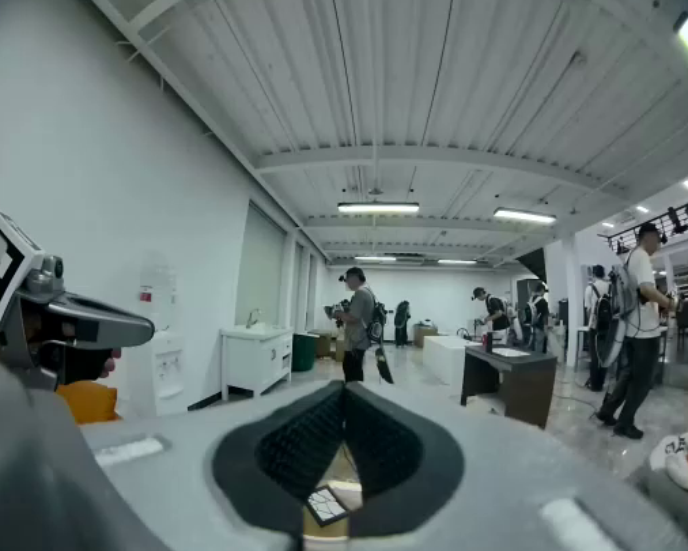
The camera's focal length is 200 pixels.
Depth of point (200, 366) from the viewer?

Point (200, 366) sits about 165.5 centimetres away.

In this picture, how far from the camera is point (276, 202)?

322.7 centimetres or so.

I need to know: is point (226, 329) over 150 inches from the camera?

No

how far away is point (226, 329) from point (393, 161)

Close to 257.1 centimetres.

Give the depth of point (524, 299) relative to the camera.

About 406.1 centimetres from the camera.

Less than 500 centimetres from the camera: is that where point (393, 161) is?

Yes

